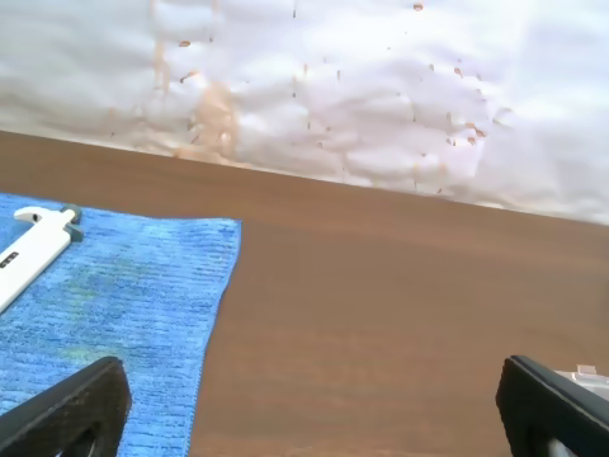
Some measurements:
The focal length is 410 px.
lateral correction for the cloth at [122, 306] ... left
TCP lateral offset to the pipette at [13, 260] ... 0.25 meters left
gripper approach offset of the cloth at [122, 306] ... 0.19 meters
